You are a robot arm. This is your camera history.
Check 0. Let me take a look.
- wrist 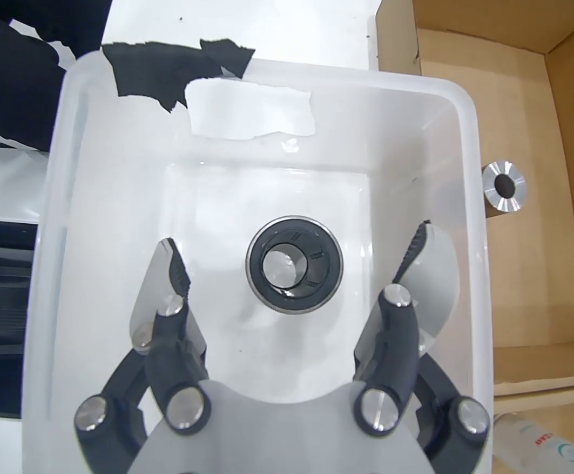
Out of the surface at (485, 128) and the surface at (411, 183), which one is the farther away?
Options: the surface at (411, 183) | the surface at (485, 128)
the surface at (485, 128)
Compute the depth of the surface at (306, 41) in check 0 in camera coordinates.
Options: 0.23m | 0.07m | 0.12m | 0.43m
0.23m
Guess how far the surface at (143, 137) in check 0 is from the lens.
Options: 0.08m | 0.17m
0.17m
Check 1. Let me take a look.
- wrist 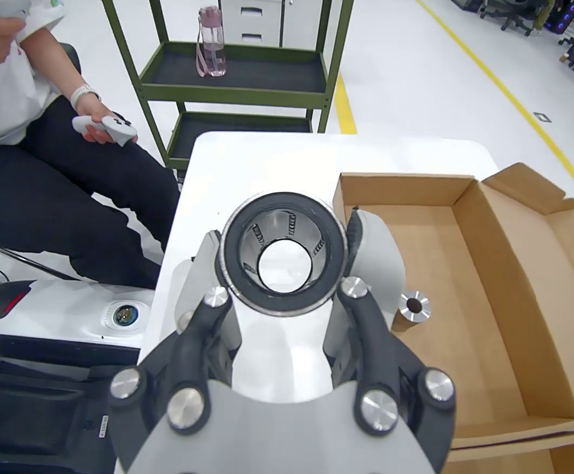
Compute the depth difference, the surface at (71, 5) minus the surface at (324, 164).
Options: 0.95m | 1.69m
1.69m
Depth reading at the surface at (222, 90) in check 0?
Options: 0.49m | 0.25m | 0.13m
0.13m
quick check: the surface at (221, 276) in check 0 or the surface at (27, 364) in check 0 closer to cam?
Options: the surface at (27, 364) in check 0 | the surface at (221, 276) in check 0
the surface at (27, 364) in check 0
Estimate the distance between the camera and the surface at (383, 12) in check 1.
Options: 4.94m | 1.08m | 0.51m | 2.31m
2.31m
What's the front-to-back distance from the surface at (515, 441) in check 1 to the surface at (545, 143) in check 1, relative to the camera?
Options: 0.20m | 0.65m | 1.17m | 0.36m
1.17m
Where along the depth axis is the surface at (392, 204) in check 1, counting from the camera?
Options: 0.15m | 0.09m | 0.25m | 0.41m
0.41m
